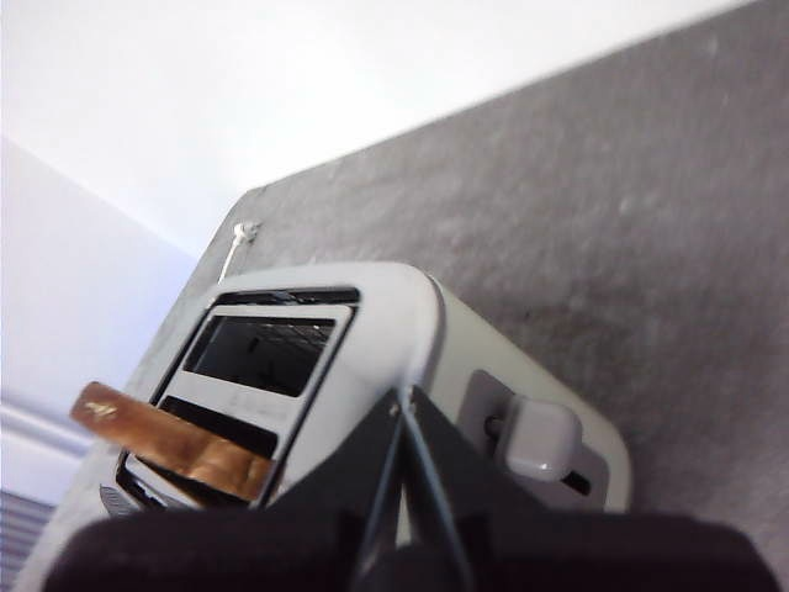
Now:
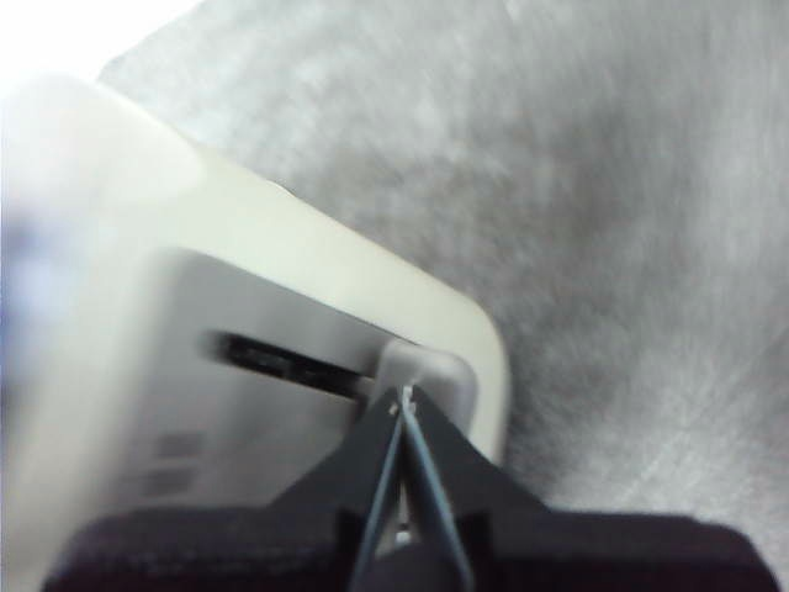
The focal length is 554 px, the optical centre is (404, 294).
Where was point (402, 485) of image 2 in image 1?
on the gripper
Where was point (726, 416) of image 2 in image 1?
out of view
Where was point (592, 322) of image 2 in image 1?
[695, 439]
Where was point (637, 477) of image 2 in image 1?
hidden
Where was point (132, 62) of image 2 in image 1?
[275, 195]
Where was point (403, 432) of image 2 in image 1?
on the gripper
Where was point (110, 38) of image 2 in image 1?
[258, 175]
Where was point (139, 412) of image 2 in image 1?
hidden
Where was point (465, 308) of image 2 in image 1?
[602, 419]
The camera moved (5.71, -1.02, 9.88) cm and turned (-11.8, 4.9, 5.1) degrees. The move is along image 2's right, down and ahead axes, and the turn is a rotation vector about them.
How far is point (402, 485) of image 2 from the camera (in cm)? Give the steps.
Match in image 1: it moves with the camera, so can't triangulate
Depth ~ 11.6 cm
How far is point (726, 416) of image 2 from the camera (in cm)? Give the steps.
Match in image 1: out of view, so can't triangulate
Depth ~ 17.3 cm
